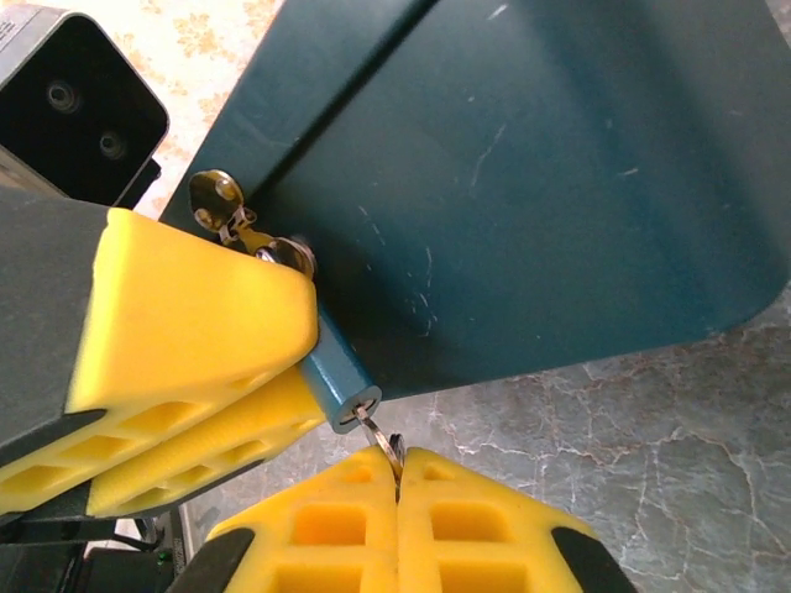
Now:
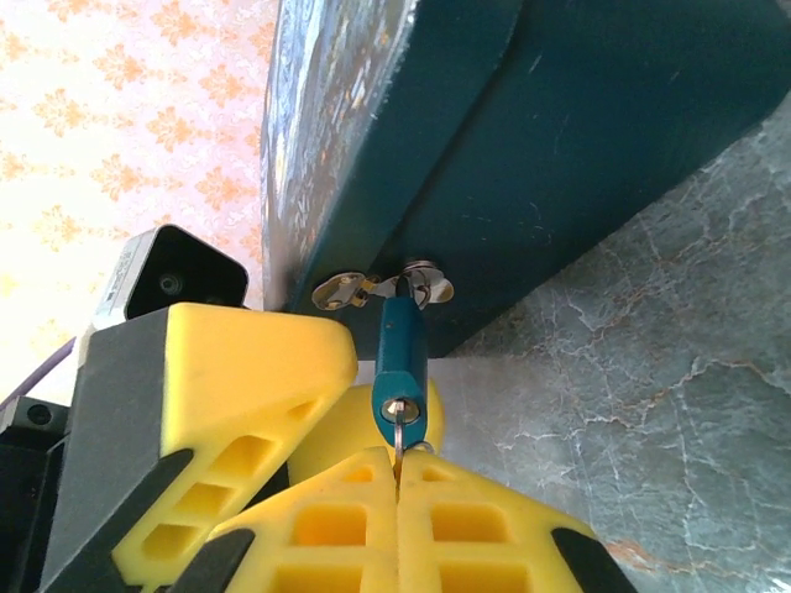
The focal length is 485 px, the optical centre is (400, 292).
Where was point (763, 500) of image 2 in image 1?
[697, 545]
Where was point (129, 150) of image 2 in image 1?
[146, 36]
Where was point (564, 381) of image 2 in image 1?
[549, 411]
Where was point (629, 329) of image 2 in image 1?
[627, 388]
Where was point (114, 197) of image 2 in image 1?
hidden
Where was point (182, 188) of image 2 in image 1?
[184, 97]
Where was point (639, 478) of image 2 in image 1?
[594, 506]
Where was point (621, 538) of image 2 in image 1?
hidden
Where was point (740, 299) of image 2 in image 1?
[731, 395]
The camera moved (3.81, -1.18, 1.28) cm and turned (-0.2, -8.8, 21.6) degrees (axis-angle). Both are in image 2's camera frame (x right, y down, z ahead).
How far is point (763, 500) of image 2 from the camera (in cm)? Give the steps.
Same point in image 1: (697, 545)
Lens distortion: small
Without the rotation = (697, 545) rotated by (0.2, 8.8, -21.6) degrees = (895, 418)
Parallax in x = 895 - 763 = 132 px
Pixels from centre = 895 - 400 = 495 px
Depth = (focal length * move right - pixels from centre * move ahead) / parallax = (485 * 3.81 - 495 * 1.28) / 132 = (1847.85 - 633.6) / 132 = 1214.25 / 132 = 9.2 cm
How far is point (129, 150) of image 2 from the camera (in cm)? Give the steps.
Same point in image 1: (146, 36)
Lens distortion: small
Without the rotation = (146, 36) rotated by (0.2, 8.8, -21.6) degrees = (164, 143)
Parallax in x = 164 - 129 = 35 px
Pixels from centre = 164 - 400 = -236 px
Depth = (focal length * move right - pixels from centre * move ahead) / parallax = (485 * 3.81 - (-236) * 1.28) / 35 = (1847.85 - (-302.08)) / 35 = 2149.93 / 35 = 61.4 cm
